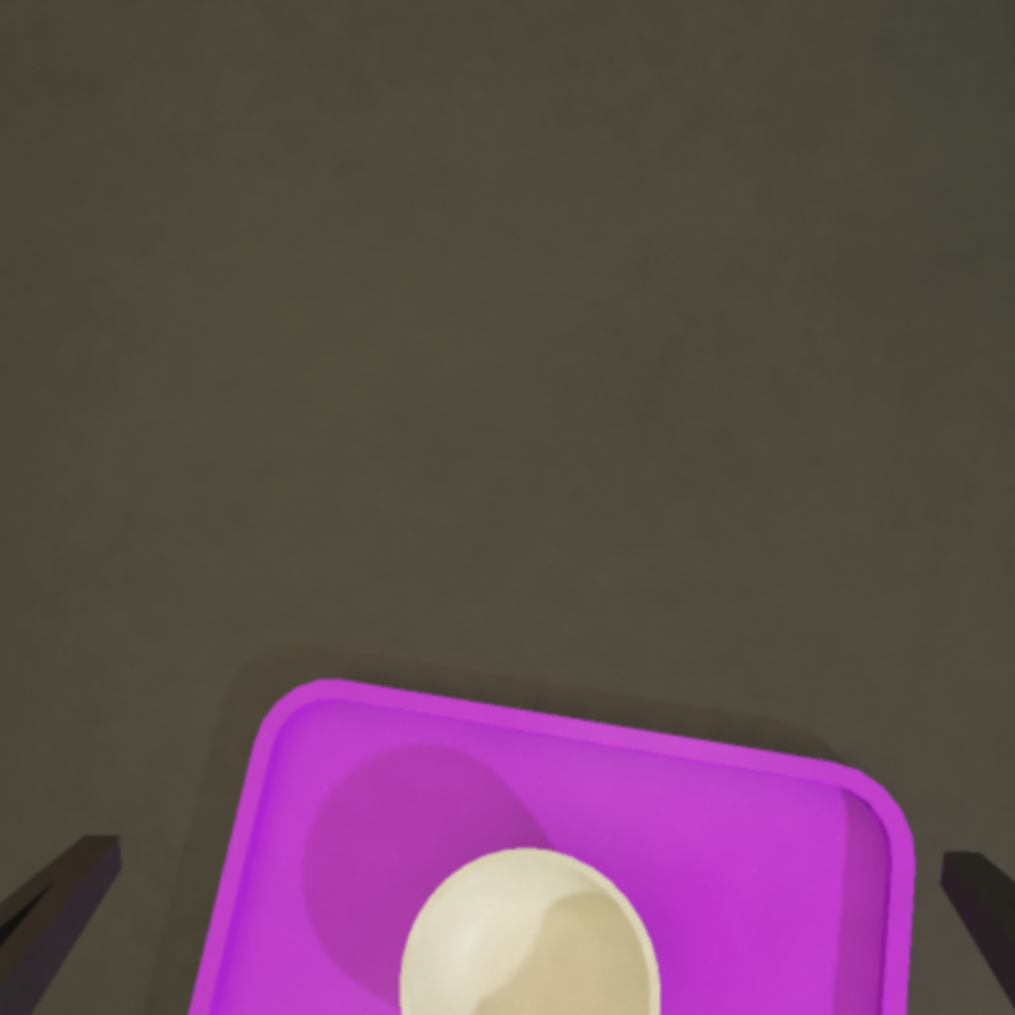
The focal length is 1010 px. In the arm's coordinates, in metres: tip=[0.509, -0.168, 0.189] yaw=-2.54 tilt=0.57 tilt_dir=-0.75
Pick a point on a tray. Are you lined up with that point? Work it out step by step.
Tray: at (650, 810)
Where the gripper would land: (626, 840)
Gap right in the image ≈ 0.009 m
Gap up in the image ≈ 0.011 m
Image right, in the arm's axes = (cos(yaw), sin(yaw)) = (cos(-2.54), sin(-2.54)) = (-0.824, -0.566)
Image up, in the arm's axes = (-sin(yaw), cos(yaw)) = (0.566, -0.824)
Move = gap right × image right + gap up × image up = 0.009 × (-0.824, -0.566) + 0.011 × (0.566, -0.824) = (-0.001, -0.014) m
Target = tip + move = (0.509, -0.168) + (-0.001, -0.014) = (0.508, -0.182) m
Length of the move = √((-0.001)² + (-0.014)²) = 0.014 m
Lined up (within 0.02 m)? 0.014 < 0.02, so yes
